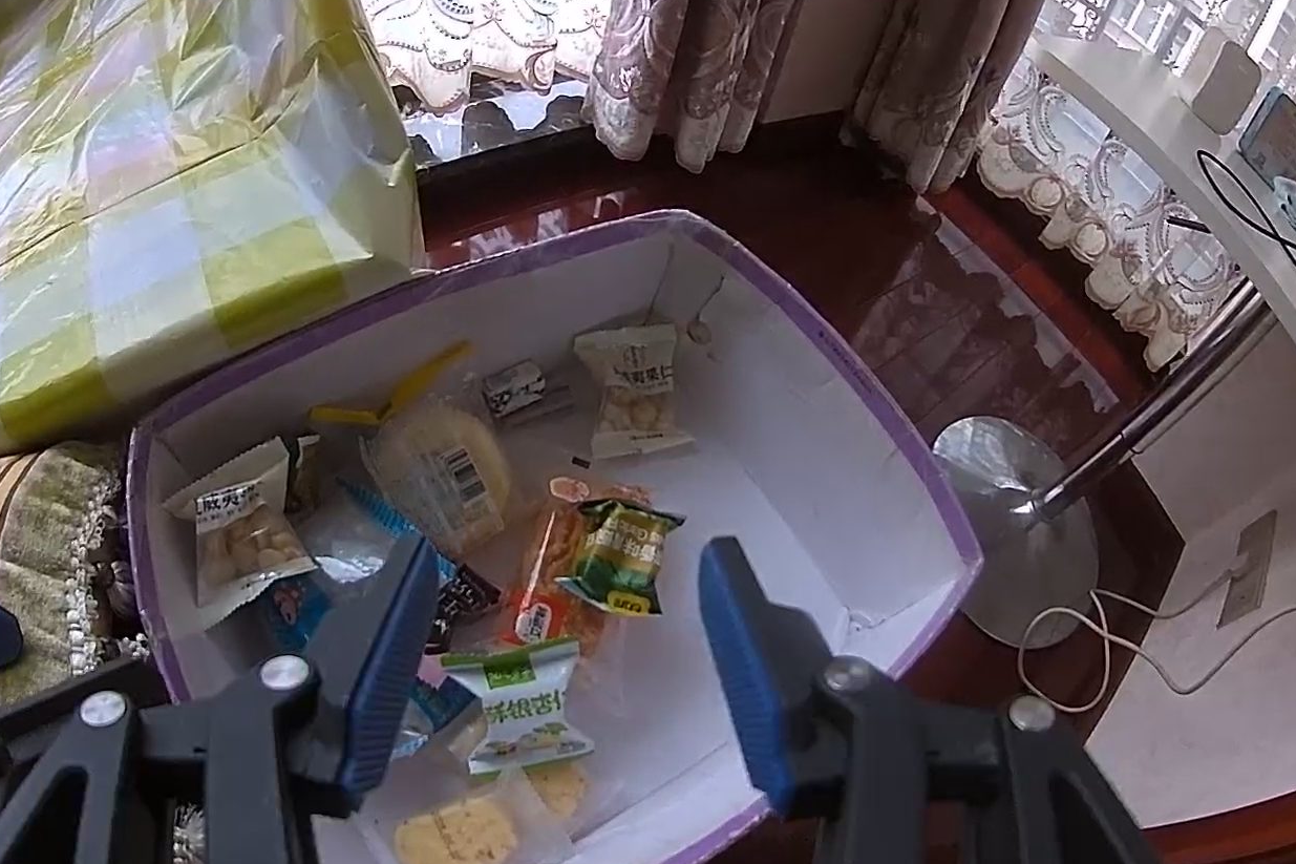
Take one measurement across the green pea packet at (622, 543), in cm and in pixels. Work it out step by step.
Physical size: about 4.9 cm
Opposite edges: (606, 610), (633, 502)
Size in the image = sqrt((633 - 606)^2 + (610 - 502)^2) = 111 px
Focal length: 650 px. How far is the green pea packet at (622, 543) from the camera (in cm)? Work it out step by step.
Depth = focal length * physical size / size in the image = 650 * 4.9 / 111 = 28.7 cm
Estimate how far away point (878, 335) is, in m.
1.250
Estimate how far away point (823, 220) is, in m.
1.412
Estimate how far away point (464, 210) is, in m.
1.204
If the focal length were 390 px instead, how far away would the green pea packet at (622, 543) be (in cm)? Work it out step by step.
Depth = focal length * physical size / size in the image = 390 * 4.9 / 111 = 17.2 cm
